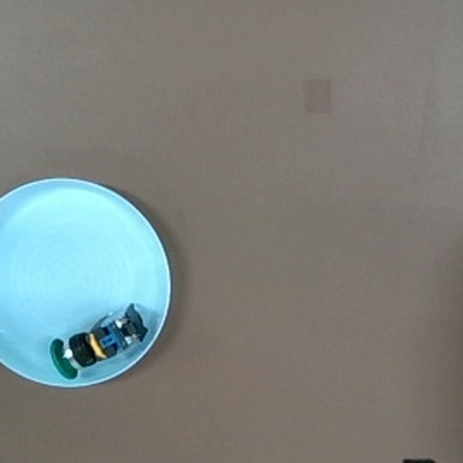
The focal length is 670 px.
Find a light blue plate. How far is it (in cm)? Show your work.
Position in the image: (24, 269)
Edges: (66, 179), (66, 388)
Size in the image = 388 − 179 = 209 px
Actual size ≈ 18.2 cm
Distance from the camera = focal length × actual size / size in the image = 670 × 18.2 / 209 = 58.3 cm
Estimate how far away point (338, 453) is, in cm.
60.5
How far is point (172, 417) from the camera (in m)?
0.606
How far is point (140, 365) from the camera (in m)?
0.602
